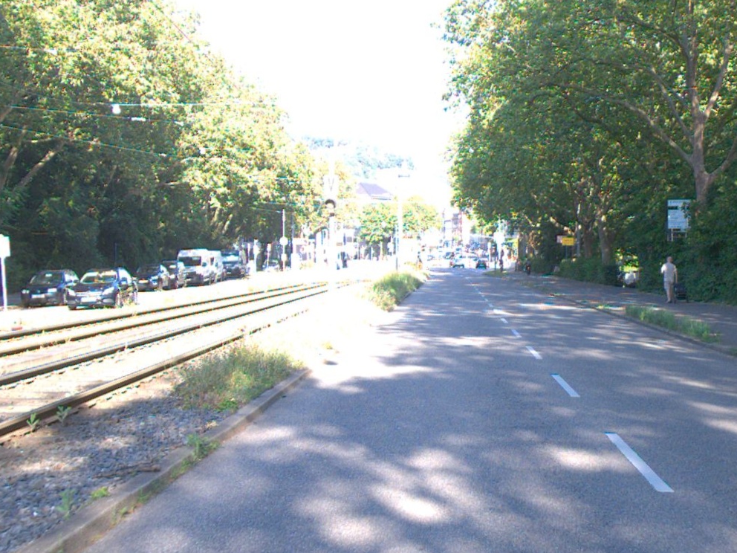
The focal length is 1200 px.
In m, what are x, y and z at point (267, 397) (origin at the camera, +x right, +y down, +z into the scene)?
(-1.12, 1.28, 13.47)

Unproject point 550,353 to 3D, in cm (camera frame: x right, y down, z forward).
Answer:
(330, 133, 2163)

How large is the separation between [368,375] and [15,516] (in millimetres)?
10004

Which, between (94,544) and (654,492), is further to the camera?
(654,492)

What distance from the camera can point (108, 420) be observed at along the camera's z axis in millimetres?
12100

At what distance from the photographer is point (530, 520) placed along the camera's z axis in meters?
7.33

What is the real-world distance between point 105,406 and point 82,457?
355cm

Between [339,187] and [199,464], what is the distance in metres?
17.8

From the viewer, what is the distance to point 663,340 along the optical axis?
26387mm

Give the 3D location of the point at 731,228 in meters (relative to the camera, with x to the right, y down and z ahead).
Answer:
(12.19, -1.54, 39.45)

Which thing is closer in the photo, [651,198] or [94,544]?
[94,544]

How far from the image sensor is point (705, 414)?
12852mm

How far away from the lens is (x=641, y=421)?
39.9ft

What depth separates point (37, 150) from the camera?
68247 millimetres

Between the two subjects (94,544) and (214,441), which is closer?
(94,544)

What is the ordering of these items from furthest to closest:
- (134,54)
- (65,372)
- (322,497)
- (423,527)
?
1. (134,54)
2. (65,372)
3. (322,497)
4. (423,527)

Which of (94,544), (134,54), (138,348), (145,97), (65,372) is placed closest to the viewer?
(94,544)

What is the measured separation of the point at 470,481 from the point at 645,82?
46166 mm

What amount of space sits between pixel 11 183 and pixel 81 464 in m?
63.0

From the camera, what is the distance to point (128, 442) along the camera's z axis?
1040 cm

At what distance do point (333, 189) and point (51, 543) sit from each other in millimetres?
20554

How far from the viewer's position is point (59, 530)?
22.7 feet

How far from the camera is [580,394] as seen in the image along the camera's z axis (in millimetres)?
14748
